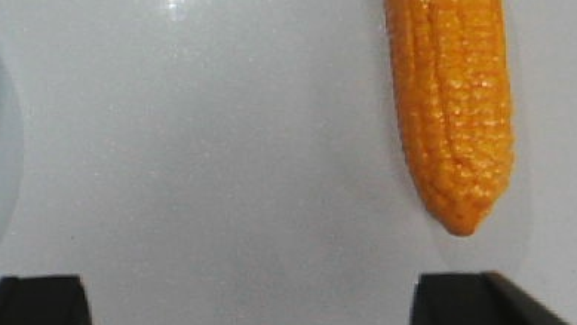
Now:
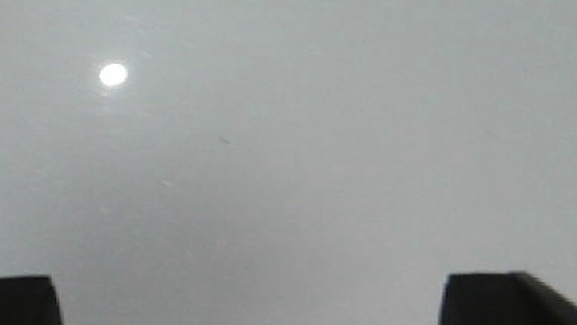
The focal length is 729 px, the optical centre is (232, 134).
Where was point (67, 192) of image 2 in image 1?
out of view
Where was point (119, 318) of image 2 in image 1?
[180, 126]
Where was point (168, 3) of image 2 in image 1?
out of view
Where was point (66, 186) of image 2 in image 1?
out of view
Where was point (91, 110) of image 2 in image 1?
out of view
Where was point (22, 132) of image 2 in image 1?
out of view
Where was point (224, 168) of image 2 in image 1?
out of view
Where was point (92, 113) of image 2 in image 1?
out of view
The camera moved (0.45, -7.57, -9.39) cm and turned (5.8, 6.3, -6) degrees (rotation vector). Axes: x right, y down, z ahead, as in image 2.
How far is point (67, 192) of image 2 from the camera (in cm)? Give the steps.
Same point in image 1: out of view, so can't triangulate
Estimated depth ≈ 42.4 cm
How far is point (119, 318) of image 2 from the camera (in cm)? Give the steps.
Same point in image 1: (180, 126)
Lens distortion: small
Without the rotation = (180, 126) rotated by (-5.8, -6.3, 6) degrees = (95, 191)
Disparity in y = 191 - 318 = -127 px
Pixels from centre = 191 - 134 = 57 px
Depth = (focal length * move down - pixels from centre * move ahead) / disparity = (729 * (-7.57) - 57 * (-9.39)) / (-127) = (-5518.53 - (-535.23)) / (-127) = -4983.3 / (-127) = 39.2 cm
